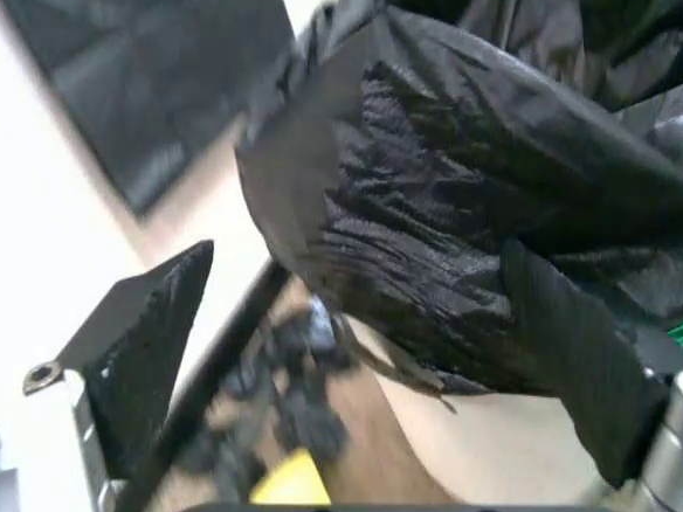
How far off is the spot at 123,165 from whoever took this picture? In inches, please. That's 14.0 inches.
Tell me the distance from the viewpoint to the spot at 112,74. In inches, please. The camera is 13.7 inches from the spot at 112,74.
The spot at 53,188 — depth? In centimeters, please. The spot at 53,188 sits about 33.4 centimeters away.
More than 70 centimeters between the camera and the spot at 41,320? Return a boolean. false
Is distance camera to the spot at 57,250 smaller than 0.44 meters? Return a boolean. true
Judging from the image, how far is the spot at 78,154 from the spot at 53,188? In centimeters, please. It's about 3.3 centimeters.
